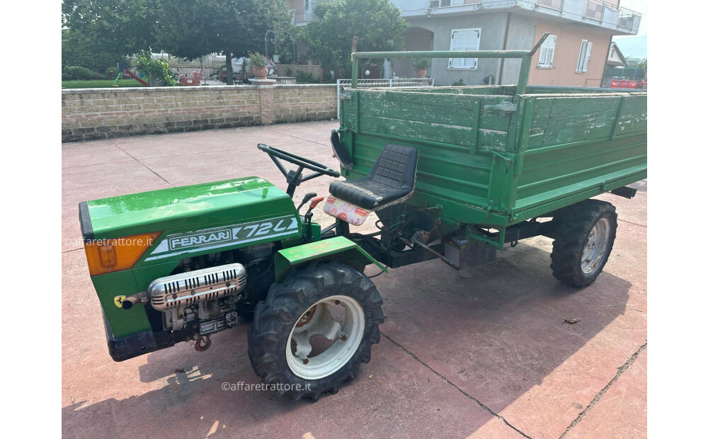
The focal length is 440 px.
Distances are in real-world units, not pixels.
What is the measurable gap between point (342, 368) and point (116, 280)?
4.58ft

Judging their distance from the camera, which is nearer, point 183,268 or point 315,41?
point 183,268

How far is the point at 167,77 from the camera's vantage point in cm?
1370

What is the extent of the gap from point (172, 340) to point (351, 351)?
3.53ft

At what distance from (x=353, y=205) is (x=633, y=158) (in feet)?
9.52

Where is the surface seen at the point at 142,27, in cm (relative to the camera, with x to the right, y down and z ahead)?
(-909, -827, 1898)

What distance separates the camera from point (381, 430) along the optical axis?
245 cm

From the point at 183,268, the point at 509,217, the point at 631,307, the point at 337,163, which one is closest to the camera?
the point at 183,268

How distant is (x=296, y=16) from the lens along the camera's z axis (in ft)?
93.4

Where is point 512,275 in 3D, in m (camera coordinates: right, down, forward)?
(1.57, 0.55, 4.35)

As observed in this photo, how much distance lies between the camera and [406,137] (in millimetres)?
3480

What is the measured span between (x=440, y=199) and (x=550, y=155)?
84cm

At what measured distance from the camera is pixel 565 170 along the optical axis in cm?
342

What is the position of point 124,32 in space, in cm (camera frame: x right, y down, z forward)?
(-992, -806, 1906)

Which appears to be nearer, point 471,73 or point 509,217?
point 509,217

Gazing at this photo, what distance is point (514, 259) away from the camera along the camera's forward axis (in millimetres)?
4711

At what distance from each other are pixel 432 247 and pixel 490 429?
149 centimetres

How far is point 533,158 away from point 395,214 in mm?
1201

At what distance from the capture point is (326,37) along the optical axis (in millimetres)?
19953

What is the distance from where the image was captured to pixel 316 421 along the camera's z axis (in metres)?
2.52

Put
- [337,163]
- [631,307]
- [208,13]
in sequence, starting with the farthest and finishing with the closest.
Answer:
[208,13] → [337,163] → [631,307]

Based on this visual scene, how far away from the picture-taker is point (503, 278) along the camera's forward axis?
4289mm
